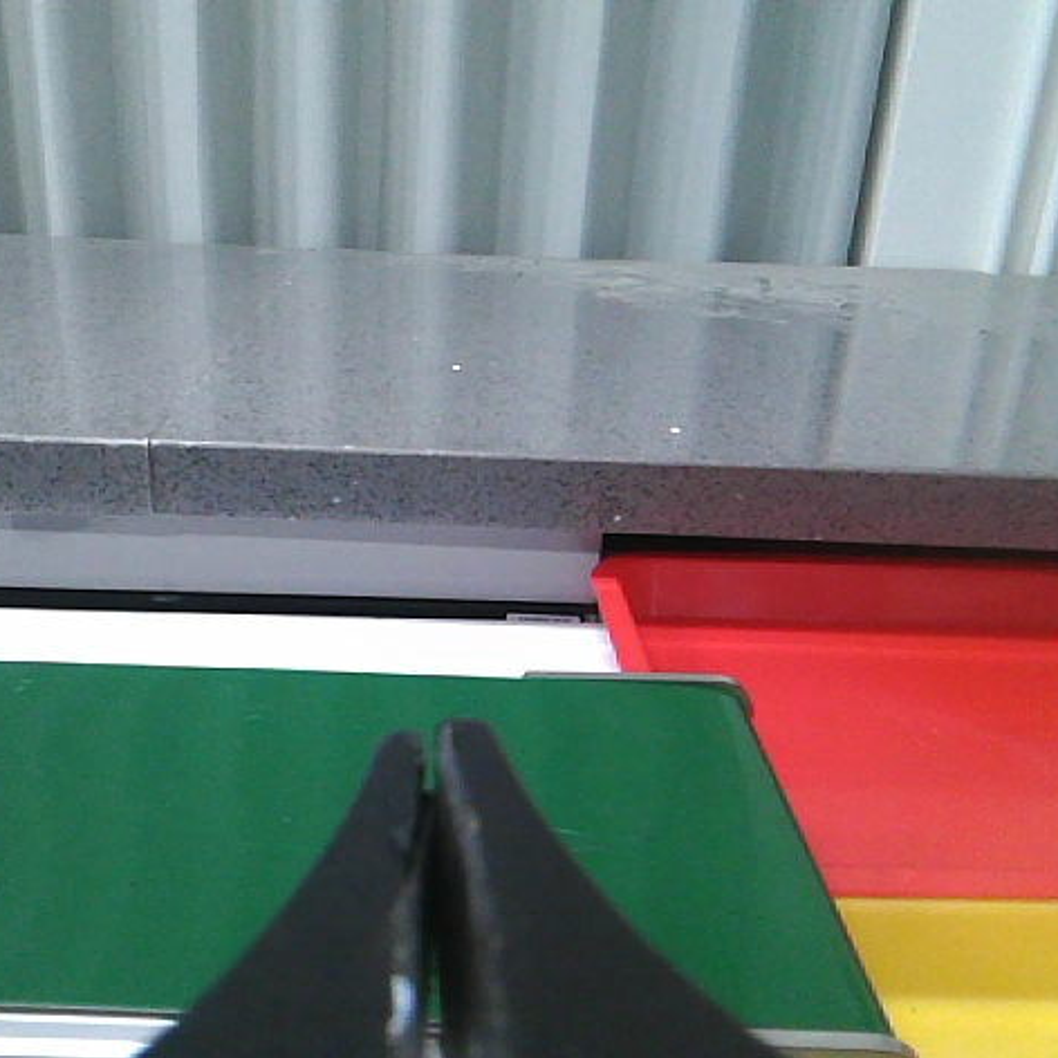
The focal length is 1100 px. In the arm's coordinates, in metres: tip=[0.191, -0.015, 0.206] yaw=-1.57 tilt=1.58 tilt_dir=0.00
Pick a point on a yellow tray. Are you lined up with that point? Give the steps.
Yellow tray: at (1018, 987)
Where the gripper would land, going straight down: below the image
Gap right in the image: about 0.181 m
Gap up in the image: about 0.174 m
Image right, in the arm's axes = (cos(yaw), sin(yaw)) = (cos(-1.57), sin(-1.57)) = (0.001, -1.000)
Image up, in the arm's axes = (-sin(yaw), cos(yaw)) = (1.000, 0.001)
Move = gap right * image right + gap up * image up = 0.181 * (0.001, -1.000) + 0.174 * (1.000, 0.001) = (0.174, -0.181) m
Target = tip + move = (0.191, -0.015) + (0.174, -0.181) = (0.365, -0.196) m
Distance to move = sqrt(0.174^2 + (-0.181)^2) = 0.251 m
Lined up (within 0.02 m)? 0.251 >= 0.02, so no
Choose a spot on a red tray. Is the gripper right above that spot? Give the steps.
Red tray: at (929, 718)
Where the gripper would land, going straight down: below the image
Gap right in the image: about 0.220 m
Gap up in the image: about 0.332 m
Image right, in the arm's axes = (cos(yaw), sin(yaw)) = (cos(-1.57), sin(-1.57)) = (0.001, -1.000)
Image up, in the arm's axes = (-sin(yaw), cos(yaw)) = (1.000, 0.001)
Move = gap right * image right + gap up * image up = 0.220 * (0.001, -1.000) + 0.332 * (1.000, 0.001) = (0.332, -0.220) m
Target = tip + move = (0.191, -0.015) + (0.332, -0.220) = (0.523, -0.235) m
Distance to move = sqrt(0.332^2 + (-0.220)^2) = 0.398 m
Lined up (within 0.02 m)? 0.398 >= 0.02, so no
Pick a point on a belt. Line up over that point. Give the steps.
Belt: at (166, 830)
Where the gripper would land, going straight down: below the image
Gap right in the image: about -0.074 m
Gap up in the image: about 0.159 m
Image right, in the arm's axes = (cos(yaw), sin(yaw)) = (cos(-1.57), sin(-1.57)) = (0.001, -1.000)
Image up, in the arm's axes = (-sin(yaw), cos(yaw)) = (1.000, 0.001)
Move = gap right * image right + gap up * image up = -0.074 * (0.001, -1.000) + 0.159 * (1.000, 0.001) = (0.159, 0.074) m
Target = tip + move = (0.191, -0.015) + (0.159, 0.074) = (0.350, 0.059) m
Distance to move = sqrt(0.159^2 + 0.074^2) = 0.175 m
Lined up before the move (within 0.02 m)? 0.175 >= 0.02, so no
